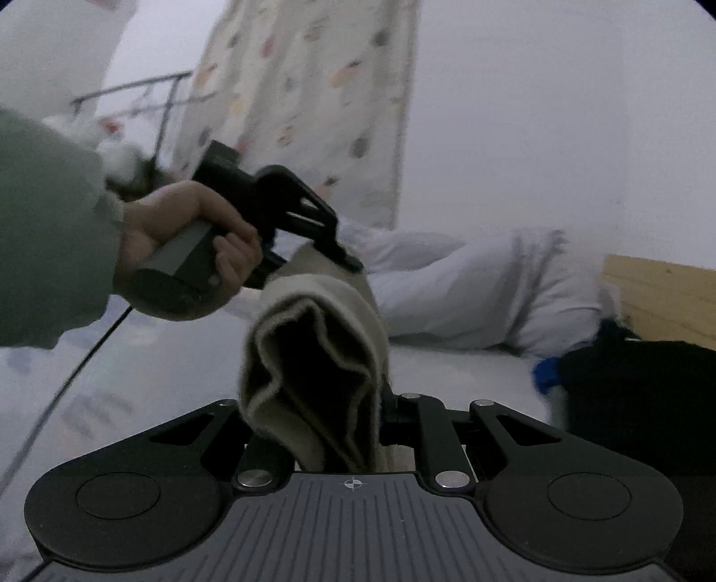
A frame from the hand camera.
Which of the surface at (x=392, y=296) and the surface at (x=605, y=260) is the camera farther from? The surface at (x=605, y=260)
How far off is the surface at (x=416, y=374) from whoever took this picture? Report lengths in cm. About 63 cm
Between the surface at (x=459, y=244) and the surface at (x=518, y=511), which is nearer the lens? The surface at (x=518, y=511)
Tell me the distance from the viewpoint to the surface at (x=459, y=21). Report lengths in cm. About 107 cm
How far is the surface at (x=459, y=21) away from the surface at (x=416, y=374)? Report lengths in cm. About 151 cm
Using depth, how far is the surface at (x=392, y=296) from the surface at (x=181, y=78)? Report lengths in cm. About 149 cm
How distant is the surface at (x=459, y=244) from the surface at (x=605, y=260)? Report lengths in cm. About 76 cm
